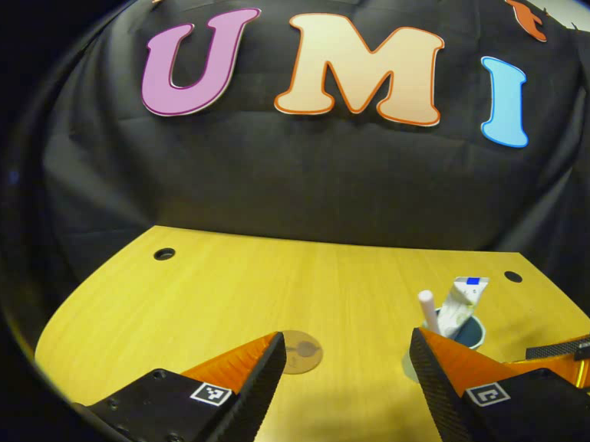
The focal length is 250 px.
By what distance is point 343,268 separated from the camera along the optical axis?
20.08 inches

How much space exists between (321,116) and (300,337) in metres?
0.461

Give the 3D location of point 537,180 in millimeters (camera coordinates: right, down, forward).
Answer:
(686, -152, 441)

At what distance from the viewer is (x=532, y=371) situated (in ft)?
0.143

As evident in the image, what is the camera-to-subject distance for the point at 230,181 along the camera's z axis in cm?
55.3

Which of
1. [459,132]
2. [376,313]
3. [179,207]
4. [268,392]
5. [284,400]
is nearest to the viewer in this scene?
[268,392]

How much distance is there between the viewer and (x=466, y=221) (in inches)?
21.20

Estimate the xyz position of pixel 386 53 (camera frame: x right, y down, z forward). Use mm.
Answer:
(161, -407, 375)

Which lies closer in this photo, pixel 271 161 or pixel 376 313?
pixel 376 313

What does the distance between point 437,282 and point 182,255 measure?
57.3 cm

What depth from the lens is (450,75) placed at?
0.374 m

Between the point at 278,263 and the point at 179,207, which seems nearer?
the point at 278,263

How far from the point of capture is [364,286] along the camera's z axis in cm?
45.0

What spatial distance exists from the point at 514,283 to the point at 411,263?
28.6cm

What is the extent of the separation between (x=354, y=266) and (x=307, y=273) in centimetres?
11.3

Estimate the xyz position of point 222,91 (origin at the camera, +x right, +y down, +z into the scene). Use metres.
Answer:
(-0.170, -0.303, 0.434)

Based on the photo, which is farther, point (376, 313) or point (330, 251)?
point (330, 251)

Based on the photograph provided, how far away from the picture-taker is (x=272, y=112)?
46.3 cm

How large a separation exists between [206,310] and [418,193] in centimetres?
52.4

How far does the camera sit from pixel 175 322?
32.9cm

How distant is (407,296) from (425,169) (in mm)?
325

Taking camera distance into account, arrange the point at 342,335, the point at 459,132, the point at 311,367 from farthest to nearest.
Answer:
the point at 459,132
the point at 342,335
the point at 311,367

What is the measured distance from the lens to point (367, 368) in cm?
26.6
